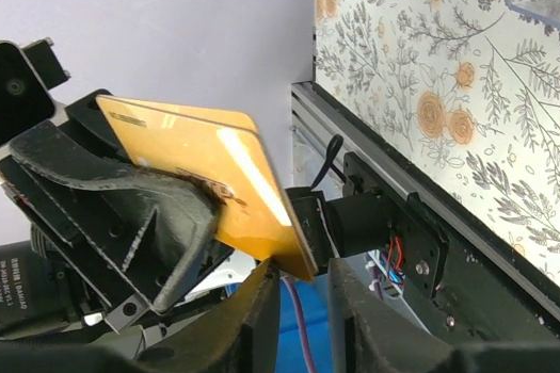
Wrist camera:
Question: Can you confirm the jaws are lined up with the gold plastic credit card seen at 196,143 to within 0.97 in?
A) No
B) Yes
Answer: A

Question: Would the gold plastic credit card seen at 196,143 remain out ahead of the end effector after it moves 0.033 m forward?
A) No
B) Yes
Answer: A

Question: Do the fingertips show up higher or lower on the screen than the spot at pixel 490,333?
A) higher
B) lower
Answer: A

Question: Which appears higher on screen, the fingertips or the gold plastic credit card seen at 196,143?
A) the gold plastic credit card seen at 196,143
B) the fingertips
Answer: A

